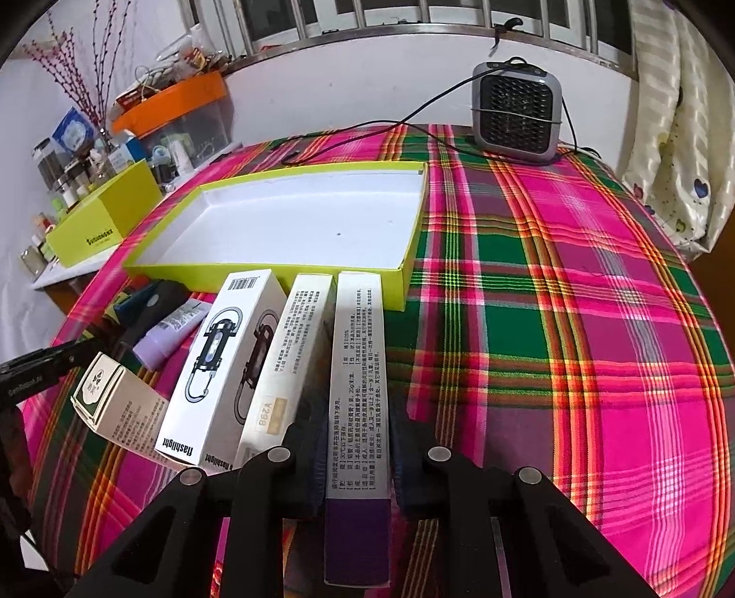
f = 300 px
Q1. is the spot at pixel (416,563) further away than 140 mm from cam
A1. no

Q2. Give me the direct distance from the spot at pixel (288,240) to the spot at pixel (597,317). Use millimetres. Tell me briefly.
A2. Best guess: 243 mm.

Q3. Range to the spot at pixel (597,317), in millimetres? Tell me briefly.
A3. It's roughly 150 mm from the lens.

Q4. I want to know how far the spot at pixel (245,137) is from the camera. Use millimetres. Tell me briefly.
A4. 674 mm from the camera.

